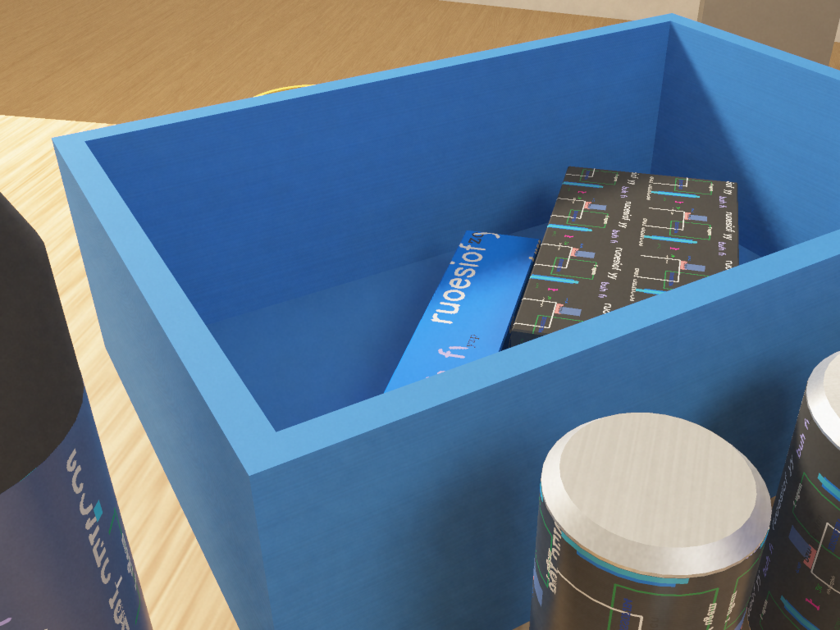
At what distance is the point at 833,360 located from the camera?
0.950 feet

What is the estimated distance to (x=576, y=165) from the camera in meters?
0.583

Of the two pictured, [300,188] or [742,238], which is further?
[742,238]

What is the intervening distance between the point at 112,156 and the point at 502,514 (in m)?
0.258

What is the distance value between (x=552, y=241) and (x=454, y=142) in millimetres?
102

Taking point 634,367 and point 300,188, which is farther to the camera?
point 300,188

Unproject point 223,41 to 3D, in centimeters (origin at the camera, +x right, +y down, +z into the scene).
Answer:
(-77.3, -107.7, 359.7)

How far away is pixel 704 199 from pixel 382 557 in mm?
305

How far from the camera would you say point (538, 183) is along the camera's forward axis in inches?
22.61

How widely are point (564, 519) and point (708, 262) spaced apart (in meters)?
0.267

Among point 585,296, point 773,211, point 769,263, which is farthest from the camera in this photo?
point 773,211

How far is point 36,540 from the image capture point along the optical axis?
20.2cm

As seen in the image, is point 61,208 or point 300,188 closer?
point 300,188

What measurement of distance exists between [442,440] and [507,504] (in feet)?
0.151

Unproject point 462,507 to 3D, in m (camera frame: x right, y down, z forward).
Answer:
(0.013, 0.060, 0.287)

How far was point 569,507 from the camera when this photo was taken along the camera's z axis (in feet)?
0.680

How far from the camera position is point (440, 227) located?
1.812ft

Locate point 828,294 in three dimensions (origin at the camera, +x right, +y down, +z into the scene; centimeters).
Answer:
(14.9, -0.7, 33.4)

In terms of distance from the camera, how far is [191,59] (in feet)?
11.217

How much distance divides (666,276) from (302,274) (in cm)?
20.3

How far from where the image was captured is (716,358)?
1.044 ft

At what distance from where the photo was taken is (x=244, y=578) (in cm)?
29.4

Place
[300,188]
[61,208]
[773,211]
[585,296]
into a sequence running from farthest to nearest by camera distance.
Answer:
[61,208]
[773,211]
[300,188]
[585,296]
